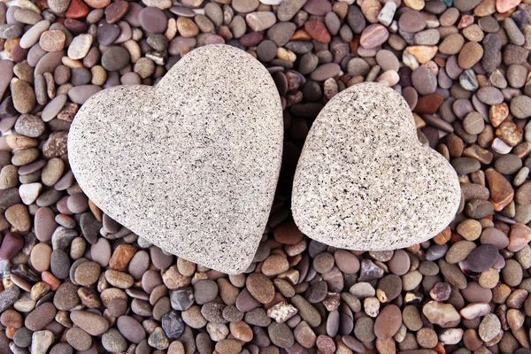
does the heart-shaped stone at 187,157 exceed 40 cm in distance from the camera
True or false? False.
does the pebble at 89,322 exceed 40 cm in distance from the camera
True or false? False.
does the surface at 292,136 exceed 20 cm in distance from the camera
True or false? True.
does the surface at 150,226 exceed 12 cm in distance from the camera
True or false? True.
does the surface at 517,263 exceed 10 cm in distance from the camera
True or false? True.
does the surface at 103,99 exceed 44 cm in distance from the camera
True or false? False.
